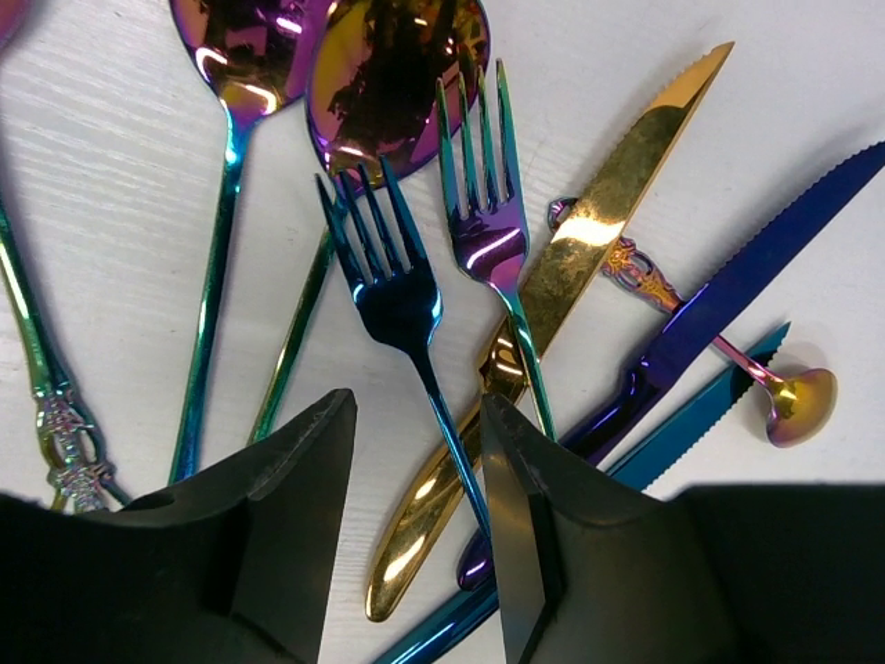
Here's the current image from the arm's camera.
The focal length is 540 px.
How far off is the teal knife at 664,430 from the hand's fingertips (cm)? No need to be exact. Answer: 11 centimetres
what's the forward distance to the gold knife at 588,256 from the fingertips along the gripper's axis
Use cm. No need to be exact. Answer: 4 centimetres
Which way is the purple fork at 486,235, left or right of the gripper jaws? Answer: Right
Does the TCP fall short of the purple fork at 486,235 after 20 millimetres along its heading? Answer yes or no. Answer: Yes
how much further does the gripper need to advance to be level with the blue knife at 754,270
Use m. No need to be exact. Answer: 0.05 metres
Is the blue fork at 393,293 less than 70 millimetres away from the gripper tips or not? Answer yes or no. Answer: Yes
